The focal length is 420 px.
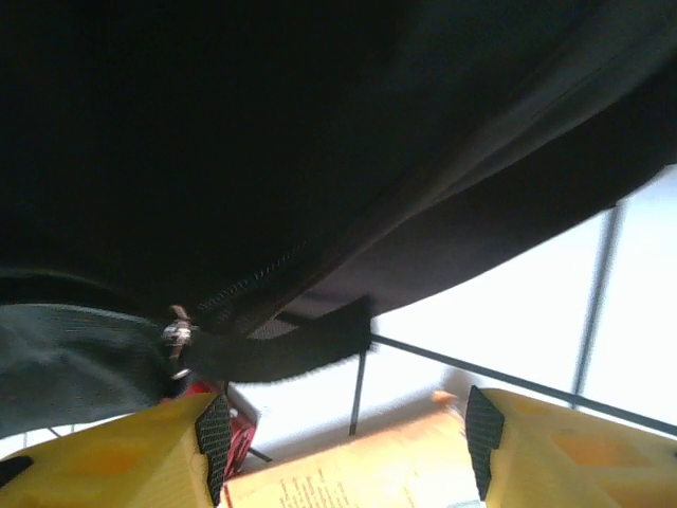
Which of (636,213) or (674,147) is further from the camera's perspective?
(636,213)

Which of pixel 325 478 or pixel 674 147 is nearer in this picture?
pixel 674 147

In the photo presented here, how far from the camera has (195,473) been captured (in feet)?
0.243

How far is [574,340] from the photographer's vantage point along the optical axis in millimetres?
171

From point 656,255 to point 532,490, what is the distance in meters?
0.134

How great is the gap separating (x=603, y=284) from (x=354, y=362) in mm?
124

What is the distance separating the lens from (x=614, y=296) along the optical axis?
0.163 meters

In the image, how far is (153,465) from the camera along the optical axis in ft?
0.202

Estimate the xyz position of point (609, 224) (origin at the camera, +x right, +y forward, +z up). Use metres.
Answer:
(0.107, 0.163, 0.013)

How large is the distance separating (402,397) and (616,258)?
0.116 metres

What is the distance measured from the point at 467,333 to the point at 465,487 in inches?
2.58

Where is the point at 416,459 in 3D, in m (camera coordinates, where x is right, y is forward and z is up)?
(0.036, 0.190, -0.092)

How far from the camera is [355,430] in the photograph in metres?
0.229

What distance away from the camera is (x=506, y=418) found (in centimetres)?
7.3

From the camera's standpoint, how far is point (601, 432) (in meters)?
0.069

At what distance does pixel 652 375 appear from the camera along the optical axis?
0.518 feet
